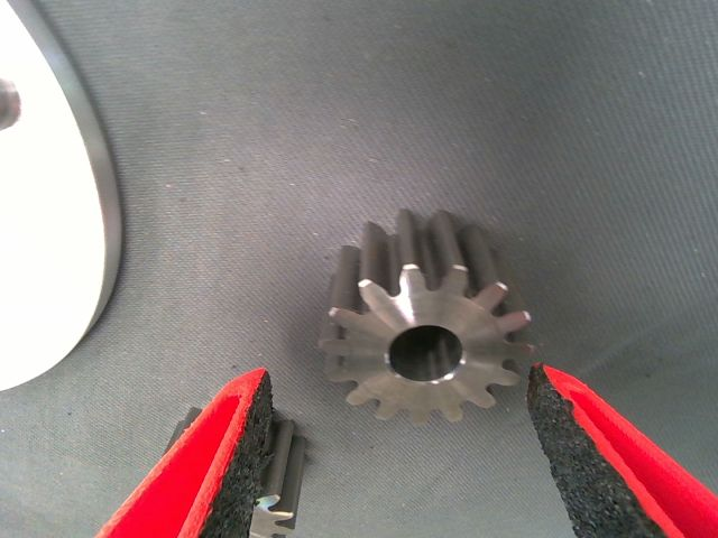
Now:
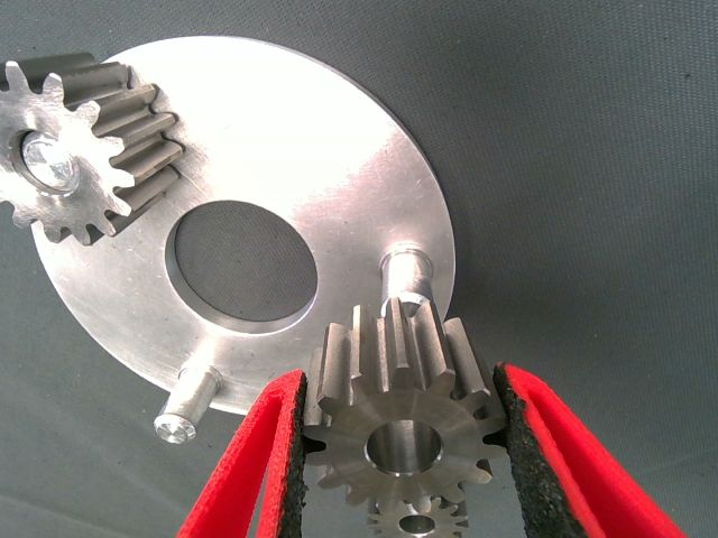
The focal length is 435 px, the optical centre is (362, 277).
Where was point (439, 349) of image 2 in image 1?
on the gripper
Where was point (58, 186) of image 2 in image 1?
out of view
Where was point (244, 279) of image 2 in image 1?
out of view
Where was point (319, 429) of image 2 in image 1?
on the gripper
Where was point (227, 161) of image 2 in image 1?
out of view
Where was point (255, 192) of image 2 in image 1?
out of view
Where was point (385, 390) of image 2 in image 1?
moved
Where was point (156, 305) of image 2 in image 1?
out of view
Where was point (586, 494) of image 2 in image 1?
on the gripper
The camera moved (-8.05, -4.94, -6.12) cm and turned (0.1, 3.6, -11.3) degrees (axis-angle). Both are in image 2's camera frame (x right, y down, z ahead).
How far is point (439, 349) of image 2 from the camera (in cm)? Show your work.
Same point in image 1: it moves with the camera, so can't triangulate
Depth by eye ≈ 8.2 cm
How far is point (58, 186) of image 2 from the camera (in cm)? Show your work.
Same point in image 1: out of view, so can't triangulate
Depth by eye ≈ 9.6 cm
